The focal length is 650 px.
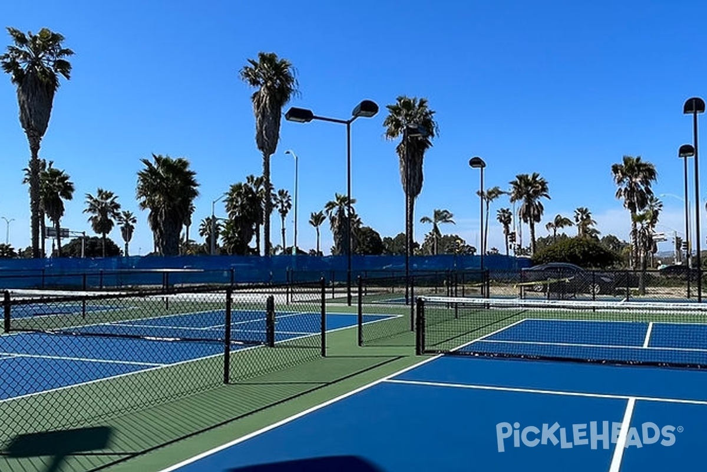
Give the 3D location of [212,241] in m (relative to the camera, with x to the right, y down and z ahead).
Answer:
(-11.23, 0.45, 51.91)

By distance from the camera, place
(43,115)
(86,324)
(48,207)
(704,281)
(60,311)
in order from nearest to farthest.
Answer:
1. (86,324)
2. (60,311)
3. (704,281)
4. (43,115)
5. (48,207)

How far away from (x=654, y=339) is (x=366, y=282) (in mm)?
14367

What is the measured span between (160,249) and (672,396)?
41648 millimetres

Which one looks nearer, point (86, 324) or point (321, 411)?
point (321, 411)

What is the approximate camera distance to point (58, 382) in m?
9.50

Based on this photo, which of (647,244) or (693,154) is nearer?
(693,154)

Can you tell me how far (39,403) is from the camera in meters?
8.27

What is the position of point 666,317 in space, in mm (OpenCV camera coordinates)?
(9087, 2368, 18922)

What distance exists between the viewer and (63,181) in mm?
59844

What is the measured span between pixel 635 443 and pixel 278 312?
49.2 feet

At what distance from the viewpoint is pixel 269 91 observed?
41.8m

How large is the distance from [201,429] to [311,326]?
9.85m

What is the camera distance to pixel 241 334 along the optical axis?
1503 cm

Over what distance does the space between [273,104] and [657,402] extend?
36.7m

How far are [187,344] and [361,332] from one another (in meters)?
3.58

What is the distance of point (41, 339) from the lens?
14227 mm

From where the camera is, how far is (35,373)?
1036cm

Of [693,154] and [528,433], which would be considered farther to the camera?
[693,154]

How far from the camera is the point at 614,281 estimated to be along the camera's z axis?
92.3ft

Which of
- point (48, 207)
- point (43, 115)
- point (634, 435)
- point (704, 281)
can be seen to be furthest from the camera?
point (48, 207)

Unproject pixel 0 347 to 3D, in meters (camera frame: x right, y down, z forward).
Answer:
(-6.97, 2.21, 12.89)

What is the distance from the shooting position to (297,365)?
10711 mm
